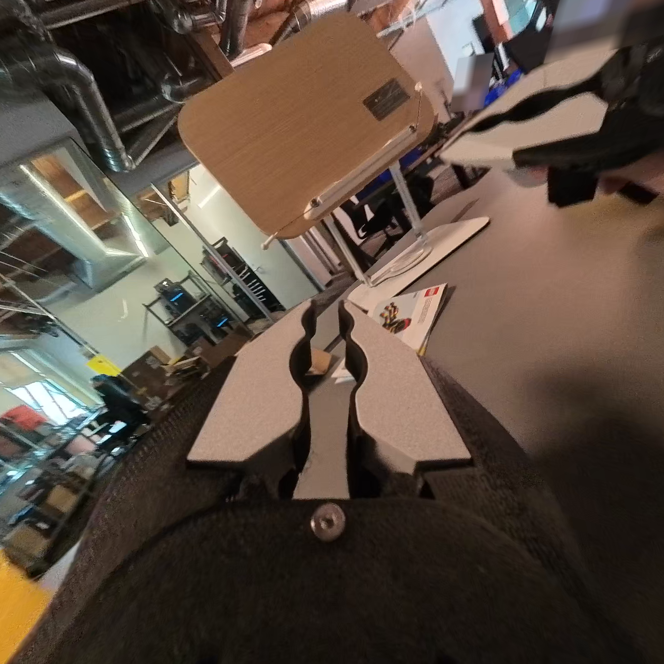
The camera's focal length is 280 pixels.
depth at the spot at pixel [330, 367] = 0.35 m
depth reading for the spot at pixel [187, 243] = 4.82 m
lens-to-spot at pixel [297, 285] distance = 4.63 m
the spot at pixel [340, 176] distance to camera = 0.41 m
